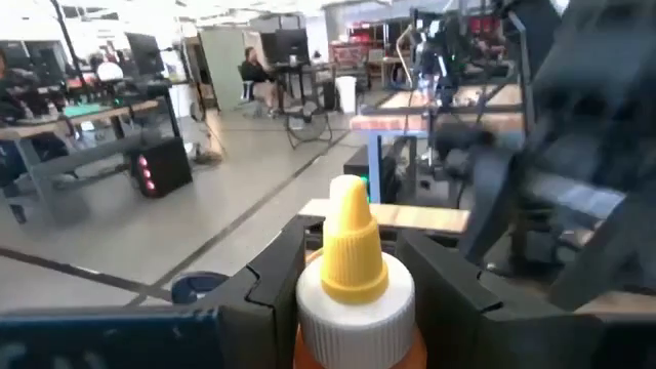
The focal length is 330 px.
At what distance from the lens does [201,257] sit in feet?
6.916

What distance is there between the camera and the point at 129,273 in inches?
79.48

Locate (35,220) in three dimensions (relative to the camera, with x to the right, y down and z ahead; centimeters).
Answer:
(-254.8, 29.1, 284.0)

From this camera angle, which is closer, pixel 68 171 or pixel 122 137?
pixel 68 171

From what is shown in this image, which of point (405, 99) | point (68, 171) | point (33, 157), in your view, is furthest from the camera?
point (68, 171)

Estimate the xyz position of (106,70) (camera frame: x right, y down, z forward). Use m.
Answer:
(-2.081, -1.087, 3.054)

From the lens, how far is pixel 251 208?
2726 mm

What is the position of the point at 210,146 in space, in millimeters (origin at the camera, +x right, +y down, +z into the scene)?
(-1514, -522, 4203)

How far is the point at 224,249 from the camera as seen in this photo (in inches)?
85.66

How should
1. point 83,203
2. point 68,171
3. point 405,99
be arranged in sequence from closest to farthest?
point 405,99, point 68,171, point 83,203

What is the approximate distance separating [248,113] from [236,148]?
1.599m

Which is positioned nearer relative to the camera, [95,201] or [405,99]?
[405,99]

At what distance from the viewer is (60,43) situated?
11.112 feet

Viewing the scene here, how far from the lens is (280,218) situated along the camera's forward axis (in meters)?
2.513

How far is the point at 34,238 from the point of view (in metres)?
2.541

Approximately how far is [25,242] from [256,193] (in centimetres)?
176.9

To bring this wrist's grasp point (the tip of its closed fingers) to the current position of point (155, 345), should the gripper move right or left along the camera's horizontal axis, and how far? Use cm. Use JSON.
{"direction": "left", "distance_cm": 2.9}

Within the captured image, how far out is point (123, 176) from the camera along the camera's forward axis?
12.007 ft

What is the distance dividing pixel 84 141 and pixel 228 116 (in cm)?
286.0

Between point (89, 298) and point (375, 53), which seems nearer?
point (89, 298)

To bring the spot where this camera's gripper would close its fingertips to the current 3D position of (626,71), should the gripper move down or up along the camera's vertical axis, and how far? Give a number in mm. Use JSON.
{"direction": "up", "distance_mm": 71}

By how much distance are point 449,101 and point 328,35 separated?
4119 millimetres

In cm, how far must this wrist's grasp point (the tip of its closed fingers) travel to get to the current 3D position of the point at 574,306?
11.7

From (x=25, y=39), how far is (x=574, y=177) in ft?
15.508

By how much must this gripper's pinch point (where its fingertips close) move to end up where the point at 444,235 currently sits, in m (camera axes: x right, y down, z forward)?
(0.170, 0.057, 0.414)

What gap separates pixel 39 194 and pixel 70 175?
42.5cm

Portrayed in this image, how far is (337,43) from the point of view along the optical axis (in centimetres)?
507.4
